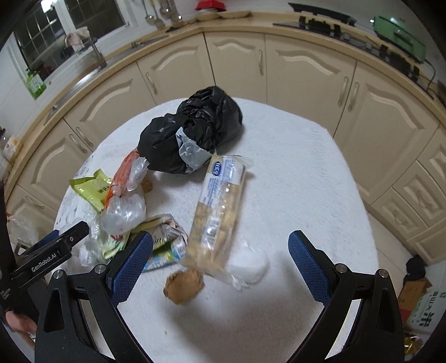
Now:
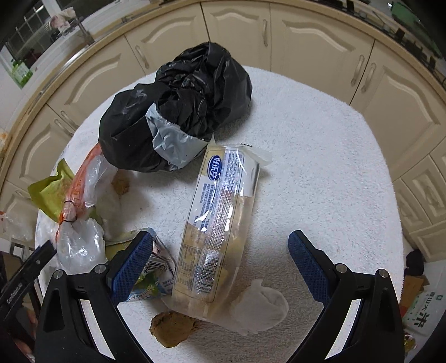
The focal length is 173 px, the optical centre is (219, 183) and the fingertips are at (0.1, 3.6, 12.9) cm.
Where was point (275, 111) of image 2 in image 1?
[260, 133]
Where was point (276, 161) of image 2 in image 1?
[258, 167]
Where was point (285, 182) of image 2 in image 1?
[265, 181]
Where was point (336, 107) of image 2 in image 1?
[307, 127]
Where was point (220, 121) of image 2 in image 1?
[220, 141]
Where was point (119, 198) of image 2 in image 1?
[144, 195]
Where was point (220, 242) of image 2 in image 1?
[219, 214]
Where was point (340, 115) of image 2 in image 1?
[310, 132]
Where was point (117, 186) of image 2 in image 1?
[144, 185]
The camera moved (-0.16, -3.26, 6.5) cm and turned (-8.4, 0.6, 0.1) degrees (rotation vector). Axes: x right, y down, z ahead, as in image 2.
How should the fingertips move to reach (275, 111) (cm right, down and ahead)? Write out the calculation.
Match in image 1: (260, 133)
Lens distortion: too large to triangulate
Depth ≈ 16.4 cm
Right of the camera ≈ 5.9 cm
Down from the camera ≈ -7.5 cm
Offset = (right, down, depth) − fingertips = (5.9, -7.5, 16.4) − (0.1, 3.6, 12.9) = (5.8, -11.1, 3.5) cm
Between the fingers? no
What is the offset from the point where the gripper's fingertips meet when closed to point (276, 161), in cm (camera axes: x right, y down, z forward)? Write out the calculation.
Match in image 1: (258, 167)
Lens distortion: small
Corrected for the turn = (258, 167) rotated by (8.4, -0.6, -0.1) degrees = (257, 141)
Disparity in y = 141 − 161 = -20 px
Pixels from centre = 141 − 183 = -42 px
Depth = (focal length × move down − pixels from centre × move ahead) / disparity = (173 × (-3.26) − (-42) × 6.5) / (-20) = (-563.98 − (-273)) / (-20) = -290.98 / (-20) = 14.5 cm
Right of the camera ≈ 5.0 cm
Down from the camera ≈ -1.9 cm
Offset = (right, down, depth) − fingertips = (5.0, -1.9, 14.5) − (0.1, 3.6, 12.9) = (4.9, -5.5, 1.6) cm
Between the fingers? no
